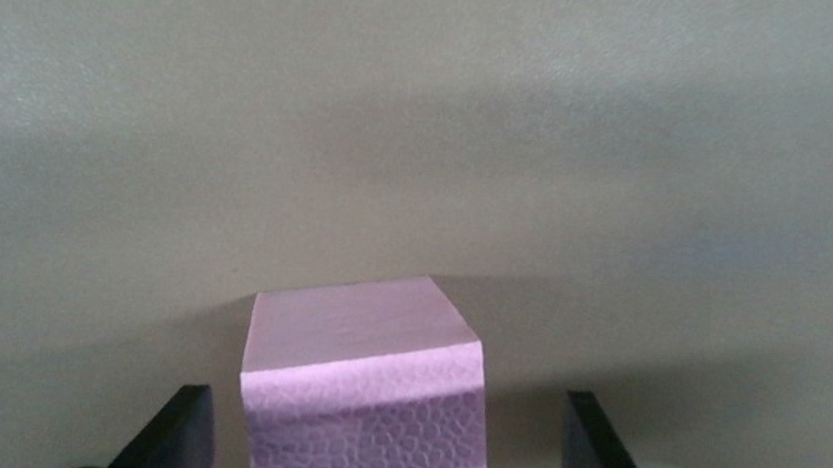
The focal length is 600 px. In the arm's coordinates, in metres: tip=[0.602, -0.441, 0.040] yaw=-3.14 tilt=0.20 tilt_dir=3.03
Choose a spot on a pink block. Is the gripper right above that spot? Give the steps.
Pink block: pixel (364, 427)
Spot straight below the gripper: (389, 420)
Gap right in the picture ≈ -0.009 m
Gap up in the picture ≈ 0.011 m
Picture right, in the arm's axes = (cos(yaw), sin(yaw)) = (cos(-3.14), sin(-3.14)) = (-1.000, -0.002)
Picture up, in the arm's axes = (-sin(yaw), cos(yaw)) = (0.002, -1.000)
Move = gap right × picture right + gap up × picture up = -0.009 × (-1.000, -0.002) + 0.011 × (0.002, -1.000) = (0.009, -0.011) m
Goal = tip + move = (0.602, -0.441) + (0.009, -0.011) = (0.611, -0.452) m
Distance to move = √(0.009² + (-0.011)²) = 0.014 m
Lined up (within 0.02 m)? 0.014 < 0.02, so yes
